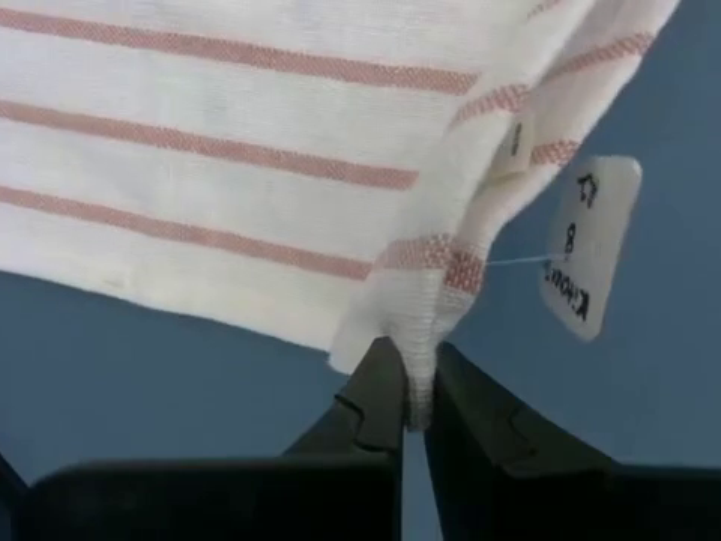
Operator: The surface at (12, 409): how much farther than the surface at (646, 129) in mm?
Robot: About 58 mm.
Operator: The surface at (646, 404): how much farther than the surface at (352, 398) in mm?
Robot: About 99 mm.
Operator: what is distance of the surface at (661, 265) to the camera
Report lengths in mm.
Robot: About 164 mm.
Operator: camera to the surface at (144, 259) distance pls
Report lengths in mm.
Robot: About 188 mm.
